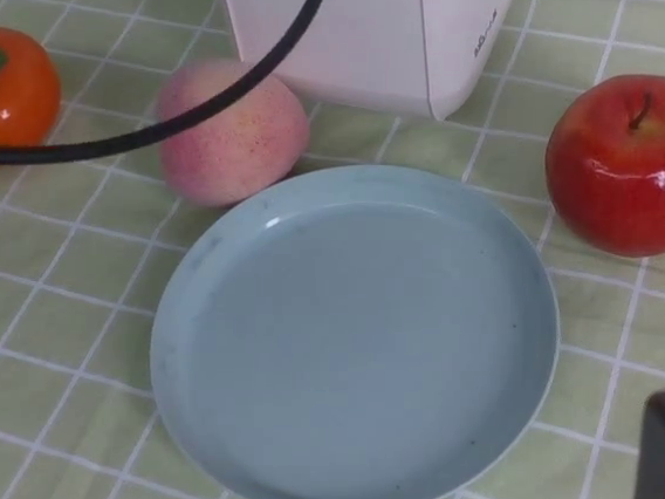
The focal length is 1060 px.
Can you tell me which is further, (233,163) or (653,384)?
(233,163)

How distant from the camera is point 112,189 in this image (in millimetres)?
596

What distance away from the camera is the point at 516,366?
479mm

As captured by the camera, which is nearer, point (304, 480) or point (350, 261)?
point (304, 480)

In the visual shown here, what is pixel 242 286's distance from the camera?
0.531 metres

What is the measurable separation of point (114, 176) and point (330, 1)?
0.582 feet

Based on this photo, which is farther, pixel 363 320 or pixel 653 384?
pixel 363 320

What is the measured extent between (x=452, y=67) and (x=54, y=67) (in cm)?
23.8

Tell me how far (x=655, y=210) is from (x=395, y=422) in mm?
146

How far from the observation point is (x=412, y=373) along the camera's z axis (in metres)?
0.489

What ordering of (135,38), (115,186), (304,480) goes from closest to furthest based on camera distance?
(304,480), (115,186), (135,38)

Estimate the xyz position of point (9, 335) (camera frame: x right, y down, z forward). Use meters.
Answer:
(-0.167, 0.044, 0.548)

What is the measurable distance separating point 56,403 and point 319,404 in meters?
0.132

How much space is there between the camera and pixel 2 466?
503mm

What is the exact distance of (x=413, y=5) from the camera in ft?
1.580

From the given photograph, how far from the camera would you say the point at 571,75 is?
58.2 centimetres

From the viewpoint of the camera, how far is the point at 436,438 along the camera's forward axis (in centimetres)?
46.9

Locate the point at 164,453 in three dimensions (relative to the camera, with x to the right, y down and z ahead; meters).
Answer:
(-0.077, 0.094, 0.492)

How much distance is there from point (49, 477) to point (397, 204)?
0.213m

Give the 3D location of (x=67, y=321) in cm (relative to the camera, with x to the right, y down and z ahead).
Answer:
(-13.7, 3.7, 54.7)

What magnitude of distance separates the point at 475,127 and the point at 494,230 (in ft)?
0.269

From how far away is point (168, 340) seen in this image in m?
0.511

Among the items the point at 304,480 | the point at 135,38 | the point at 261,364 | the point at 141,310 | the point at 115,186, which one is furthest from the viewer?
the point at 135,38
